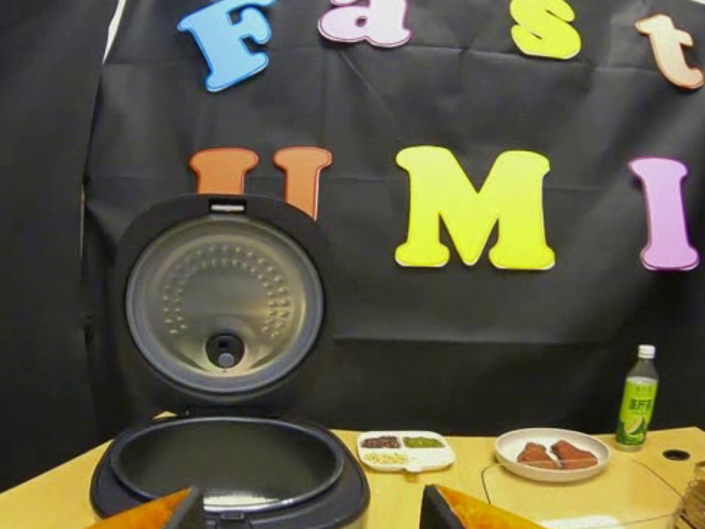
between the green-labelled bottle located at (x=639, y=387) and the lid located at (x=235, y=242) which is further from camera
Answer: the green-labelled bottle
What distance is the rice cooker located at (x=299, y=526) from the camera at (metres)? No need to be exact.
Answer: approx. 0.27 m
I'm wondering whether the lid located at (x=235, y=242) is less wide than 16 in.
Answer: yes
